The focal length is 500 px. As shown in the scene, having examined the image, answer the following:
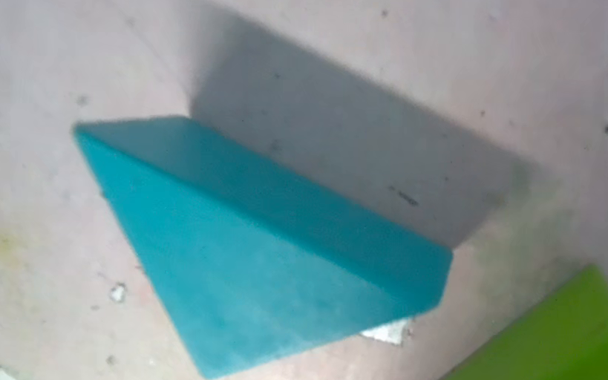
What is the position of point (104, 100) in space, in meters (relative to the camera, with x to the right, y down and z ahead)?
(-0.037, -0.015, 0.117)

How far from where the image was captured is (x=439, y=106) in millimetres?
94

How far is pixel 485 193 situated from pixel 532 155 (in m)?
0.01

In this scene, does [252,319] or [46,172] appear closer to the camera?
[252,319]

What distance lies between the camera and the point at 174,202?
0.08 metres

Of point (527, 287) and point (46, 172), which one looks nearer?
point (527, 287)

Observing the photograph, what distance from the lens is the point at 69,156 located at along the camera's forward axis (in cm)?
12.2

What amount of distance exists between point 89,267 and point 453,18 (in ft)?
0.30

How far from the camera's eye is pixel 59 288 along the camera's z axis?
0.427 ft

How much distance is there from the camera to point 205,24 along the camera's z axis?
0.11 m

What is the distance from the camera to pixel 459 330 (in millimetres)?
100

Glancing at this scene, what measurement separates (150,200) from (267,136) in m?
0.03

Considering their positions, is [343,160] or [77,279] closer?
[343,160]

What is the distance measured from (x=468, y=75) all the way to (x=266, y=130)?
4.1 cm

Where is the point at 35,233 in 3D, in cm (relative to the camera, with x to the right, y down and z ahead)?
(-5.6, 1.0, 12.9)

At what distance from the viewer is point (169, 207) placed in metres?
0.08

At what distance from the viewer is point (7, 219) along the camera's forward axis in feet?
0.43
